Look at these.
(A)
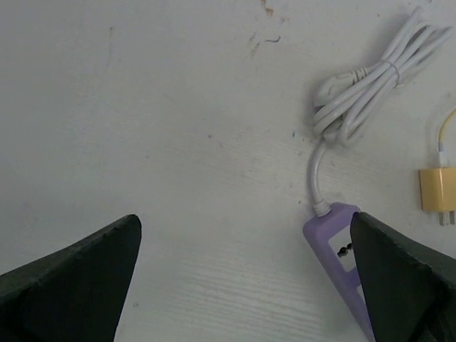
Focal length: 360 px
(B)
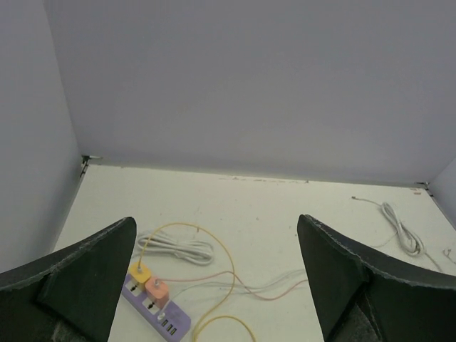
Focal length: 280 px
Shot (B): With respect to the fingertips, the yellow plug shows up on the left side of the frame.
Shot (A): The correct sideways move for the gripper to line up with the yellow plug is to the right.
